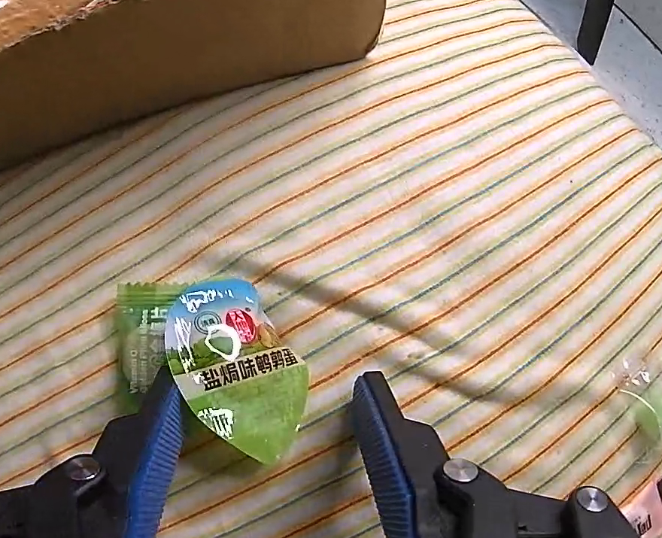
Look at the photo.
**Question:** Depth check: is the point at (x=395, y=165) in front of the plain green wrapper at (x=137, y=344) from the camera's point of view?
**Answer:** No

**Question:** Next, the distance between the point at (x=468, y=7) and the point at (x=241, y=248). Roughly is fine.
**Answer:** About 0.16 m

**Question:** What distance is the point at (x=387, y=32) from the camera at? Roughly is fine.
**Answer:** About 0.18 m

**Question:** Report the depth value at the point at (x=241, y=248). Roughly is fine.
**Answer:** About 0.14 m

